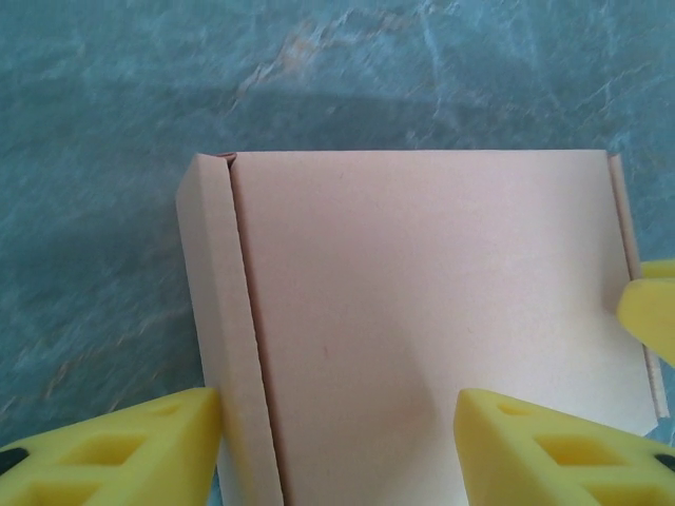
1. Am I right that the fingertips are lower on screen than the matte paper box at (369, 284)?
yes
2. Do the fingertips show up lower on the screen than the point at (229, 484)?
no
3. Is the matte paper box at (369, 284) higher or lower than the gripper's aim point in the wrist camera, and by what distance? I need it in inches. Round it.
1 up
